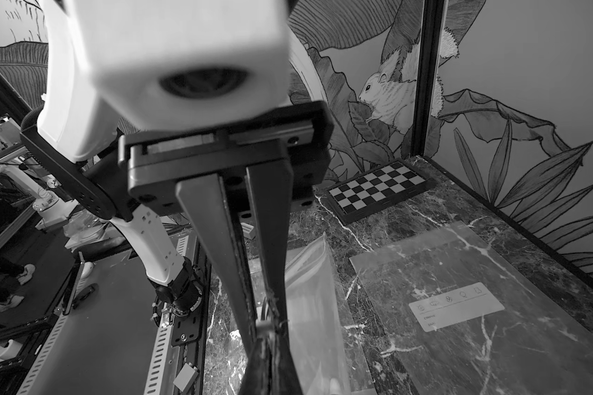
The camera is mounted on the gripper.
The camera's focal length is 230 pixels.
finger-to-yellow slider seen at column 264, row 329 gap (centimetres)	0.7
